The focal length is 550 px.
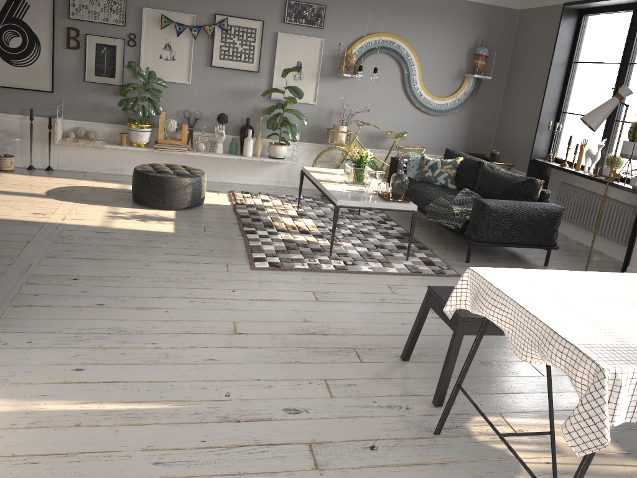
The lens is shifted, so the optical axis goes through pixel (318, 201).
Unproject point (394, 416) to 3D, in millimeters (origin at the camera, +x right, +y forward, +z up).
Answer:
(353, 2553, -998)

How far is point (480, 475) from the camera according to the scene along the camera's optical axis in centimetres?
224

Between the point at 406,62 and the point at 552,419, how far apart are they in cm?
561

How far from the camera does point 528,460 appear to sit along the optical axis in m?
2.37

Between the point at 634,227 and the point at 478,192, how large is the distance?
1.46 meters

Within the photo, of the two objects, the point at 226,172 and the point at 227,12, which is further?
the point at 226,172

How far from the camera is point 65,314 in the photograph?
3099 millimetres

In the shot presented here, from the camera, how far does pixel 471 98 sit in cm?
741

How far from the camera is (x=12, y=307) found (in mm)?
3106

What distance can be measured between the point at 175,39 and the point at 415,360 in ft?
15.9

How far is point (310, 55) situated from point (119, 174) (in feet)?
8.99

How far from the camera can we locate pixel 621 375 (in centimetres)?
159

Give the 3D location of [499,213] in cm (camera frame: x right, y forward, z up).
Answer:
(159, 481, -11)

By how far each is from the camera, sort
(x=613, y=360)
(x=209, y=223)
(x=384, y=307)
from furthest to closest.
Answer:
(x=209, y=223)
(x=384, y=307)
(x=613, y=360)

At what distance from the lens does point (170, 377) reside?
263 centimetres

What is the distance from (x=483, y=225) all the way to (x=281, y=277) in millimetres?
1927

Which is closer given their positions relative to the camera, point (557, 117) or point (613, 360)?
point (613, 360)

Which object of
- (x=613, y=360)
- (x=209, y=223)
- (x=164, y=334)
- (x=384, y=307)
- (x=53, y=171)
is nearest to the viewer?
(x=613, y=360)

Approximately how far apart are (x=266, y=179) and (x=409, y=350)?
4.33m

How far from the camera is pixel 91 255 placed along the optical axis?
13.1 ft

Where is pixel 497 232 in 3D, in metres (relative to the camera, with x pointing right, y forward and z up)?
(1.58, 4.87, -0.27)

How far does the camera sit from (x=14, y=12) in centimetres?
596

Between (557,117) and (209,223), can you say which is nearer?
(209,223)
